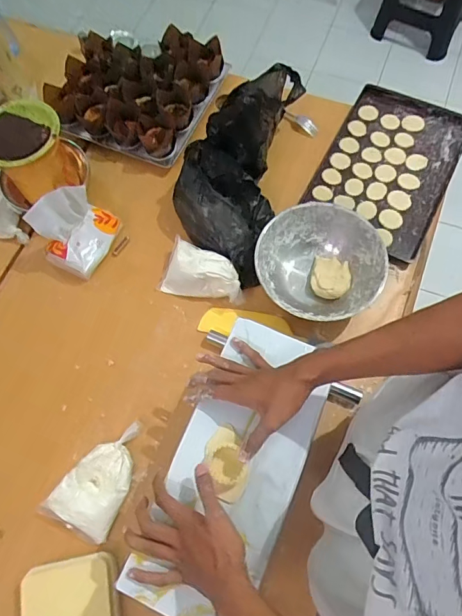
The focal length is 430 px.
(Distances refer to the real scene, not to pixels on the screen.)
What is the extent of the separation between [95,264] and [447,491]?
2.189 ft

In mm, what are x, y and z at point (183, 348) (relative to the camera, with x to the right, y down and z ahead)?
(-84, 72, 774)

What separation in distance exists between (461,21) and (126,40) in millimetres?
1780

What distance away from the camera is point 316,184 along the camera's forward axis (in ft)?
2.852

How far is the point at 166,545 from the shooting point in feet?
1.699

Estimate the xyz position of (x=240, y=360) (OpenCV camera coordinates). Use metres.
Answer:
(0.013, 0.074, 0.614)

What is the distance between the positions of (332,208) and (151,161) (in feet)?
1.244

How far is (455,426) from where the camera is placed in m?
0.364

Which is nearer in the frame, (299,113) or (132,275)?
(132,275)

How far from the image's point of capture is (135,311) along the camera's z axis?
31.64 inches

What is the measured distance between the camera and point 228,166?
78.0 cm

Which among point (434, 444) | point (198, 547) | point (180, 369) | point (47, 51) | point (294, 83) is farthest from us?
point (47, 51)

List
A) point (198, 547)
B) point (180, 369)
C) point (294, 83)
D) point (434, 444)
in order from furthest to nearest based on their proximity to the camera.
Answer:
1. point (294, 83)
2. point (180, 369)
3. point (198, 547)
4. point (434, 444)

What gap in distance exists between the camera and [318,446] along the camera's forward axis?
2.302 ft

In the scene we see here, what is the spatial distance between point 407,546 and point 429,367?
171 mm

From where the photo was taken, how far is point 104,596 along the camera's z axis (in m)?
0.616

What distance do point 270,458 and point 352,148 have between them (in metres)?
0.649

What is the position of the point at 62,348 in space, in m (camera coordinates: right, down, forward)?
(-0.305, 0.072, 0.785)

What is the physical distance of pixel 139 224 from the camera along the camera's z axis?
0.852m

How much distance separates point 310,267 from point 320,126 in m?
0.317

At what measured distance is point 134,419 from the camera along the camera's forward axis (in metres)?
0.725

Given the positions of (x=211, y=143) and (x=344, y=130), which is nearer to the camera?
(x=211, y=143)

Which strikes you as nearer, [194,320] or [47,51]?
[194,320]
